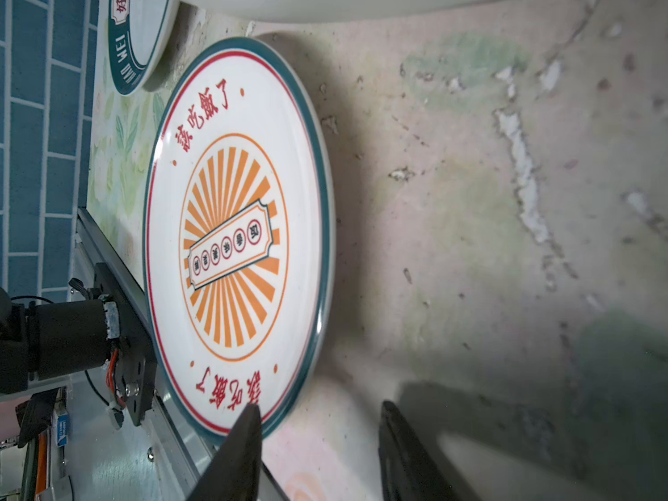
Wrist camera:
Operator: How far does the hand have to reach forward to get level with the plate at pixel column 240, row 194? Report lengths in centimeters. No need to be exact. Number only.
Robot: 8
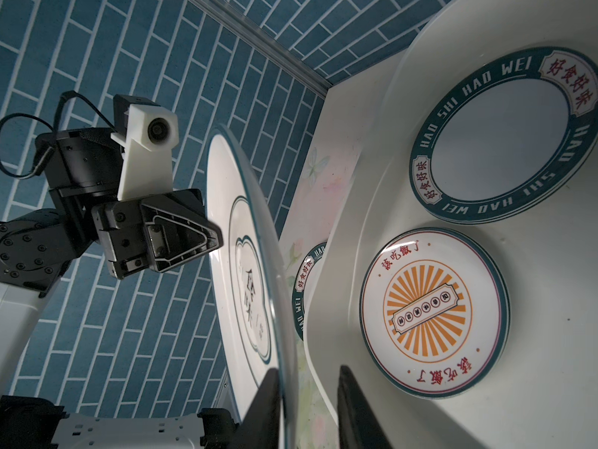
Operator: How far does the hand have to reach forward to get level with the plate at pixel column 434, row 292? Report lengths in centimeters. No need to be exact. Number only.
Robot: 17
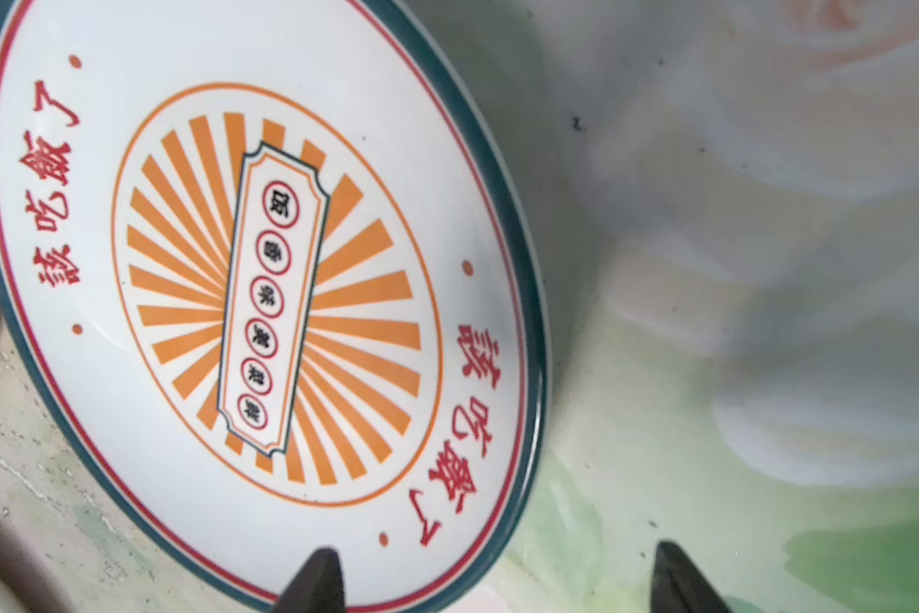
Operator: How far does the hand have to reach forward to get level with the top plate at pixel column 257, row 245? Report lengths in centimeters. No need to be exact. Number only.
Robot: 7
